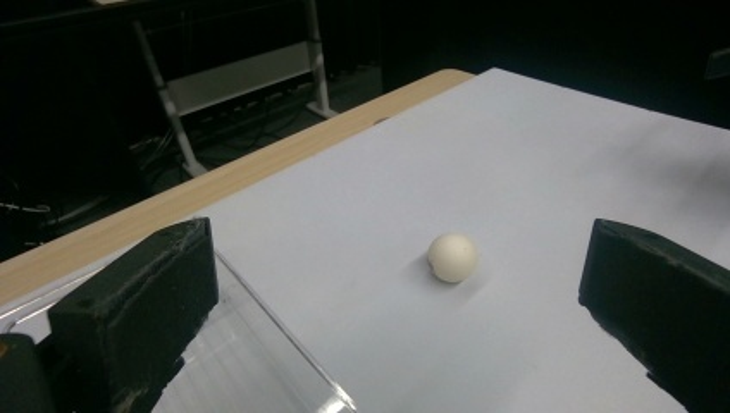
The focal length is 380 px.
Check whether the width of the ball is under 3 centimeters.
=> no
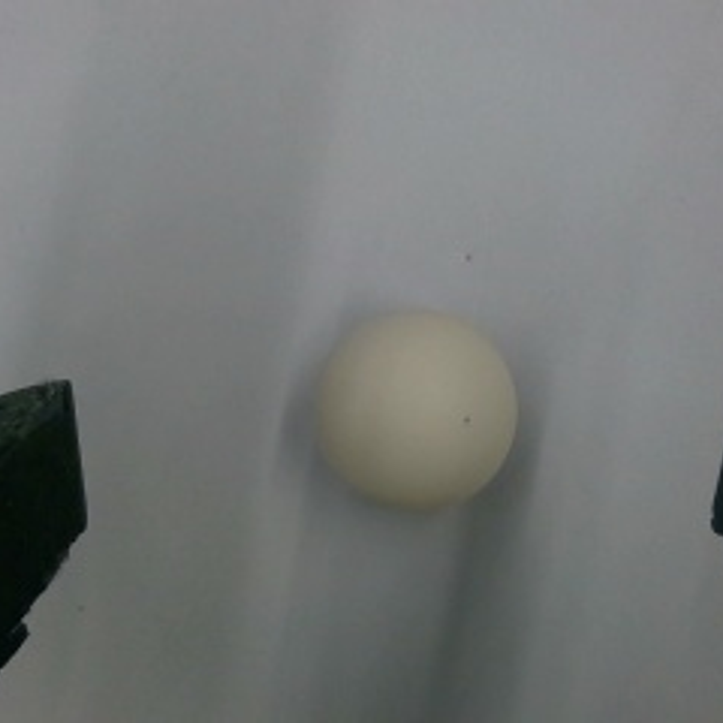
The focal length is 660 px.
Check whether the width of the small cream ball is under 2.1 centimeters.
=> no
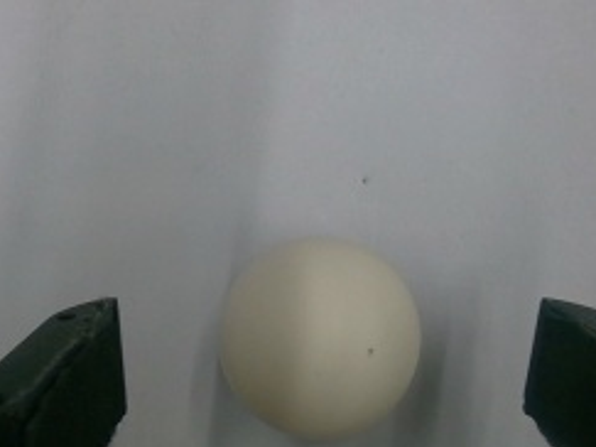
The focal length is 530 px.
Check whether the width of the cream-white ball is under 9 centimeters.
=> yes
